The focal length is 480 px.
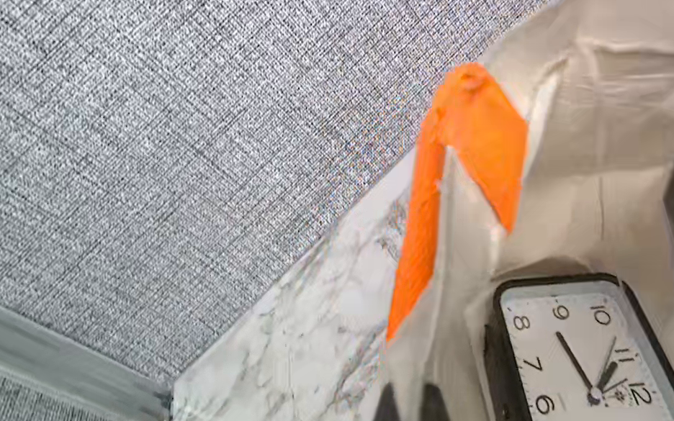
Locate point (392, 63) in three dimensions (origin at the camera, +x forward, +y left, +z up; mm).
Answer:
(606, -74, 179)

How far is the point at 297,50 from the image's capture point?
0.571m

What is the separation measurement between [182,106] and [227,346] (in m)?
0.286

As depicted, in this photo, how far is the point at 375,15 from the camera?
57.3cm

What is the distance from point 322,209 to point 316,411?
251 millimetres

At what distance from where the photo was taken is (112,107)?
1.811 ft

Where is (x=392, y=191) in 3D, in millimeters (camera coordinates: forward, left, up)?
(592, -72, 24)

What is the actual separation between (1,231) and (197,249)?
0.202 m

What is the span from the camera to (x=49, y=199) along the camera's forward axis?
0.583 m

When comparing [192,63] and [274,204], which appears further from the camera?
[274,204]

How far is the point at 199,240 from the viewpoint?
655 mm

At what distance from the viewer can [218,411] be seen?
608mm

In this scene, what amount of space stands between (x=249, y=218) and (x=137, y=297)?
163 millimetres

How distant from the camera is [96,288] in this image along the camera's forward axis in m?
0.649

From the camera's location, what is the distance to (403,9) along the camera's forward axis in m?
0.576

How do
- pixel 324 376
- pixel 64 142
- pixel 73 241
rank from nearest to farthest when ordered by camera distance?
pixel 324 376 < pixel 64 142 < pixel 73 241

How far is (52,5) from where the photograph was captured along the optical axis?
491 mm

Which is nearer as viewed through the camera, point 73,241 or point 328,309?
point 328,309

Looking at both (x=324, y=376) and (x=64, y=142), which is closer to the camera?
(x=324, y=376)

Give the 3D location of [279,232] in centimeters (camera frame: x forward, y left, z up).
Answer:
(67.7, 7.2, -2.3)

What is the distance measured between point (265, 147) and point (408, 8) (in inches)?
9.62

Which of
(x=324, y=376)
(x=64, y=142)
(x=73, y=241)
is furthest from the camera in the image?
(x=73, y=241)

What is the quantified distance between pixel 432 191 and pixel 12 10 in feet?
1.730
